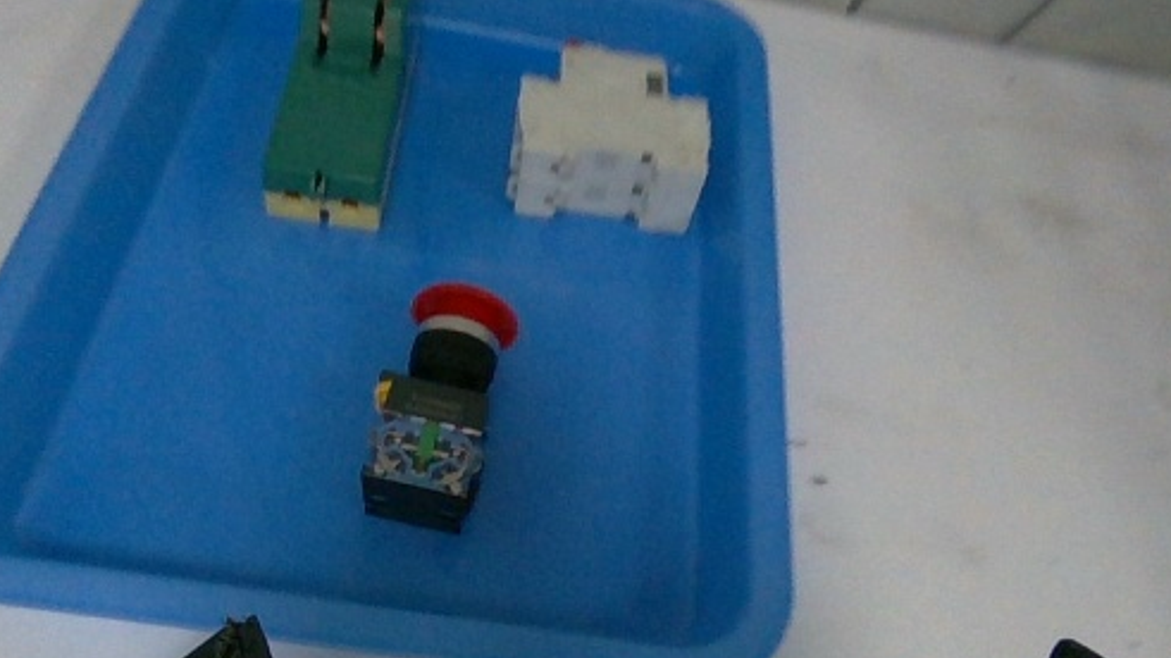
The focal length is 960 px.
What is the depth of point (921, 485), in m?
0.35
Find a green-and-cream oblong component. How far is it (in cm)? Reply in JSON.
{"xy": [344, 96], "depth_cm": 37.2}
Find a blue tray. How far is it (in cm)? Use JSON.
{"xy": [82, 323], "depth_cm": 32.3}
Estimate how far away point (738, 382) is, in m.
0.33
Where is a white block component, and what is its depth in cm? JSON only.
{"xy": [609, 141], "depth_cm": 36.9}
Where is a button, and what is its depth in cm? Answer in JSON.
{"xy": [432, 416], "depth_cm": 29.8}
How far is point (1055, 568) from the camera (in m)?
0.34
